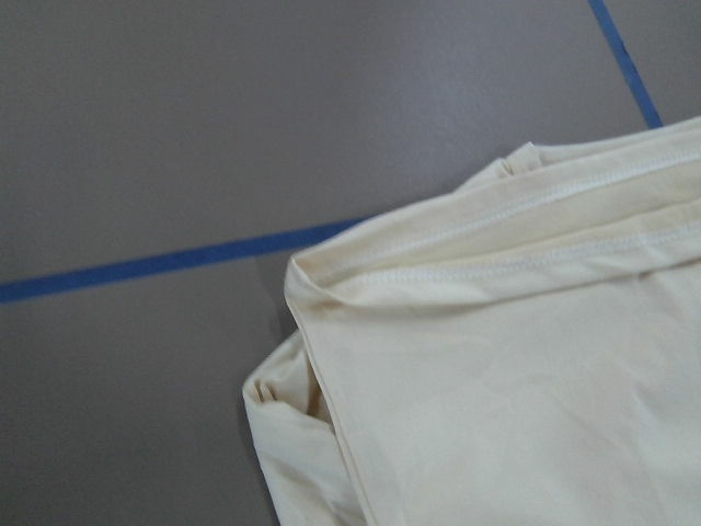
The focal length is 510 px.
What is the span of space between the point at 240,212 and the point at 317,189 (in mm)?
41

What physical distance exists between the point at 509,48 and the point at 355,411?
0.227m

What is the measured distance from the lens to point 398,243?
0.242m

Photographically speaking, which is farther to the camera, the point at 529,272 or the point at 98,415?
the point at 529,272

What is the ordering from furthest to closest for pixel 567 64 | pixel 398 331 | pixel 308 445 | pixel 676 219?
pixel 567 64 > pixel 676 219 > pixel 398 331 > pixel 308 445

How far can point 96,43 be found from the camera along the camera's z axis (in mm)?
282

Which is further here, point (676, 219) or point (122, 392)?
point (676, 219)

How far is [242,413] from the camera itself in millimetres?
230

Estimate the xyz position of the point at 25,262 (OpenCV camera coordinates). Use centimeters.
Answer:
(-15.6, -0.2, 24.3)

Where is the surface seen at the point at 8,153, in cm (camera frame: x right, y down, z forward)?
(-17.5, -5.7, 25.9)

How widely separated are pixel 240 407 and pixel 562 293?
0.166m

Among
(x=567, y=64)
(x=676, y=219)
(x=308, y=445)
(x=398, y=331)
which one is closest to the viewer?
(x=308, y=445)

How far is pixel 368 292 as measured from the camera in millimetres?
235

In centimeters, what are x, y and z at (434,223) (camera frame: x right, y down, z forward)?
(4.0, -2.1, 24.6)

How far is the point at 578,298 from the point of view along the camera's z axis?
25.5cm

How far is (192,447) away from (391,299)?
11.0cm

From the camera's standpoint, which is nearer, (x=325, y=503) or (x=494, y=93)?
(x=325, y=503)

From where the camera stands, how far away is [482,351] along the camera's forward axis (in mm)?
242

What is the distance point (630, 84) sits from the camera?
0.985ft

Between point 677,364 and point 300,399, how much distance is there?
0.181 meters

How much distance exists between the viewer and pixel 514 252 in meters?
0.252

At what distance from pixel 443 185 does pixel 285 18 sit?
0.447 ft

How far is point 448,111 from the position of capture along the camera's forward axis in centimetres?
28.6
